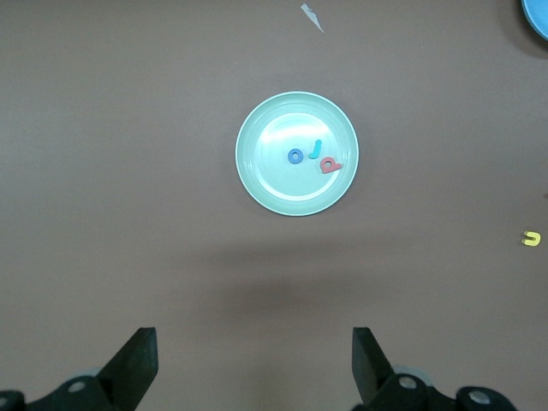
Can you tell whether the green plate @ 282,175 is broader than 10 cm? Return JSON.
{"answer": true}
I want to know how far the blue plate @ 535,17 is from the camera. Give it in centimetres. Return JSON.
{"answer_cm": 51.1}
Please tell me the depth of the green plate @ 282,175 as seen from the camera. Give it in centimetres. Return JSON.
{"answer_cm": 55.6}
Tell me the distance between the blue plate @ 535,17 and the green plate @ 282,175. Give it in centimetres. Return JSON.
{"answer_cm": 46.0}
